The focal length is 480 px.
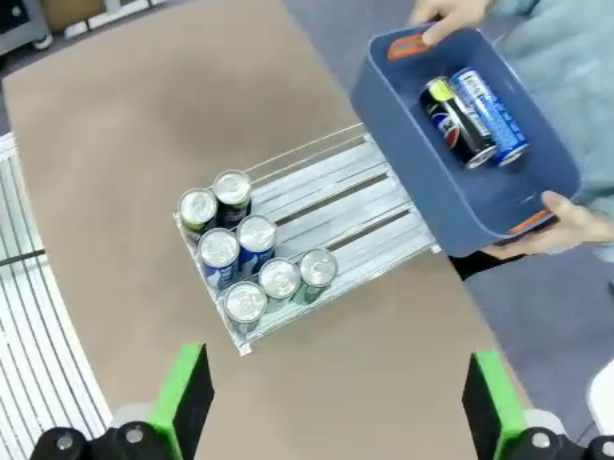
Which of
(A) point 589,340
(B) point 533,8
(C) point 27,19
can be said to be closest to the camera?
(B) point 533,8

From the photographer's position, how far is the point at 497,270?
1.81 meters

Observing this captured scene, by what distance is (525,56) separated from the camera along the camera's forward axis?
634mm

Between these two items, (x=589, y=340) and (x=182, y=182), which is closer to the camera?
(x=182, y=182)

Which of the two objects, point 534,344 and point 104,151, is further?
point 534,344

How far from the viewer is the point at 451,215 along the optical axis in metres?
0.52

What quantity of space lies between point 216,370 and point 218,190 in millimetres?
266

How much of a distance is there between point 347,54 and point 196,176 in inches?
58.25

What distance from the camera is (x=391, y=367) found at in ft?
2.36

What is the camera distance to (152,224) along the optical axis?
744mm

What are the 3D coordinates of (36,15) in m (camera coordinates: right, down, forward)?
(-1.092, -0.850, 1.571)

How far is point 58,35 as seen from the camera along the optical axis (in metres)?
1.84

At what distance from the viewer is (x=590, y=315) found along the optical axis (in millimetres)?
1807

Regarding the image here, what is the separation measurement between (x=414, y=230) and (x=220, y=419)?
0.44m

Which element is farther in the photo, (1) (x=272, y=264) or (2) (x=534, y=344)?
(2) (x=534, y=344)

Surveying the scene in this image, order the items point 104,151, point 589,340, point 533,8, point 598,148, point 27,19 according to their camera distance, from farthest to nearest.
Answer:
1. point 589,340
2. point 27,19
3. point 104,151
4. point 533,8
5. point 598,148

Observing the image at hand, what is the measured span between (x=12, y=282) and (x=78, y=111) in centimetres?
34.8

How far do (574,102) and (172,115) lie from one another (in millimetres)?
651

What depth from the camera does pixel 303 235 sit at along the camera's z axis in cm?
76.7

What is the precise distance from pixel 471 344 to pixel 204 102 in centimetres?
62.7

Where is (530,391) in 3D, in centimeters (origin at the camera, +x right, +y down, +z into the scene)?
(87.2, 64.1, 167.0)

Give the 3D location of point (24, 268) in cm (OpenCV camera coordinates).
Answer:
(-54.1, 7.5, 80.7)

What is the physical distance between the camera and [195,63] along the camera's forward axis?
2.802 feet
